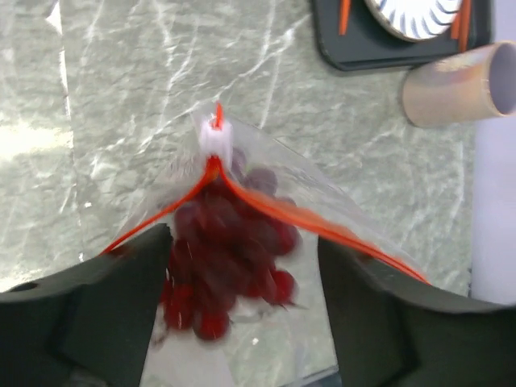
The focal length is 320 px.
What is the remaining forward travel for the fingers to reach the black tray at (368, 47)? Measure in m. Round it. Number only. 0.33
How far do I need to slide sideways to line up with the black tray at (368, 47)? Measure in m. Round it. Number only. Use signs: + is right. +0.15
